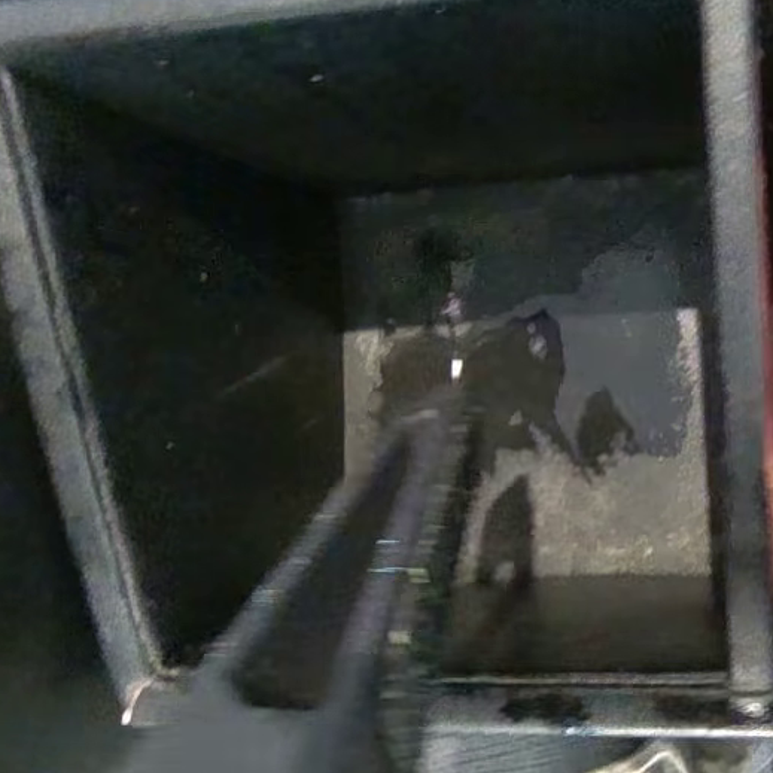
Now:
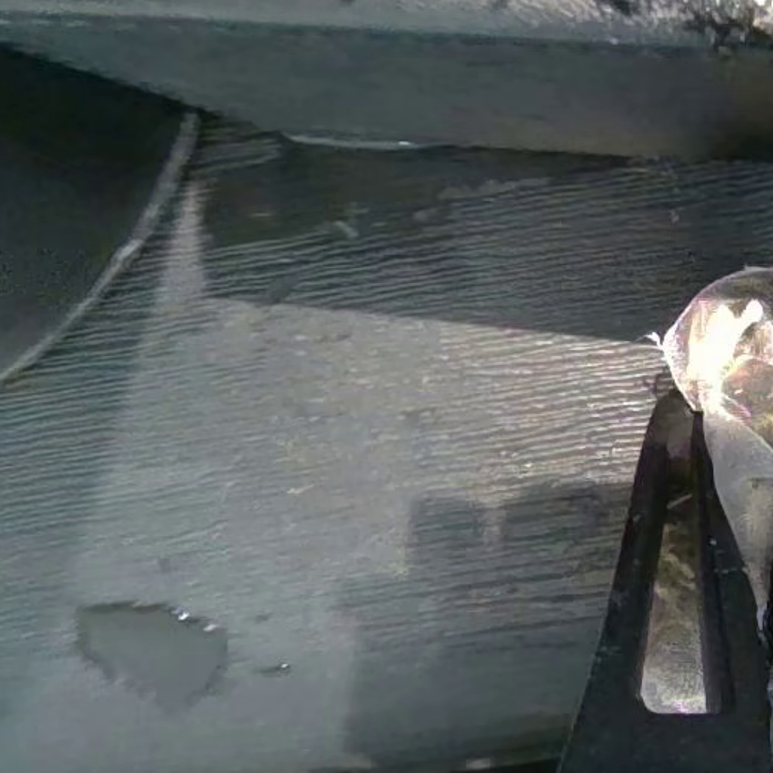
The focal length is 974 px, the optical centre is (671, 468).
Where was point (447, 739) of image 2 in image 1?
out of view
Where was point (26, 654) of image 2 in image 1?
out of view
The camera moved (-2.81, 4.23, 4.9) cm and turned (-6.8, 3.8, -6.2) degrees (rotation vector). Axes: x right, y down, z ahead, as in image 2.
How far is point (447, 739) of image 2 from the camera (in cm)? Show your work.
In image 1: out of view, so can't triangulate
Depth ~ 13.9 cm
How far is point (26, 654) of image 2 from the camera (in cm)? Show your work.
In image 1: out of view, so can't triangulate
Depth ~ 13.3 cm
